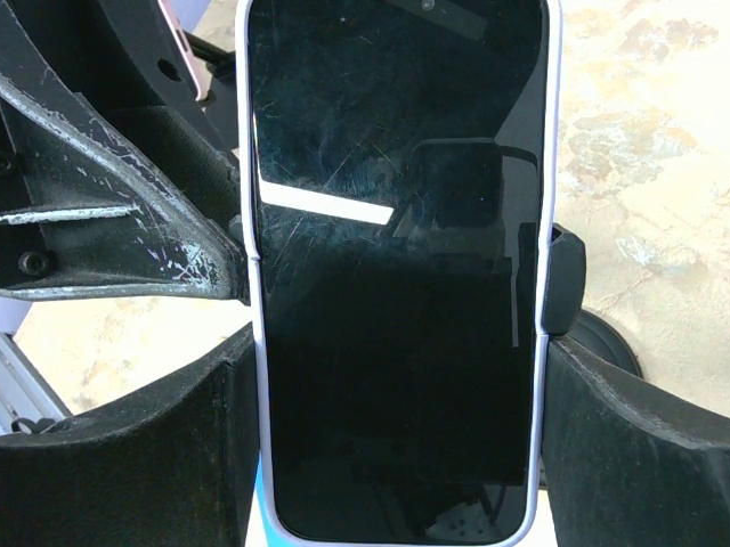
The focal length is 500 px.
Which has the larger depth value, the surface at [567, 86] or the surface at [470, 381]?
The surface at [567, 86].
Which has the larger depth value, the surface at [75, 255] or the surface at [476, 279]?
The surface at [75, 255].
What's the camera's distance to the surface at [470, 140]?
Roughly 112 millimeters.
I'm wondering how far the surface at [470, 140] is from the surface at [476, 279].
Roughly 32 millimeters.
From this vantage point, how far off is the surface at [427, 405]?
Roughly 122 millimeters.
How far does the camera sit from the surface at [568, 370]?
Roughly 106 millimeters.
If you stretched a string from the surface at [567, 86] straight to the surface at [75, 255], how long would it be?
Roughly 343 millimeters.
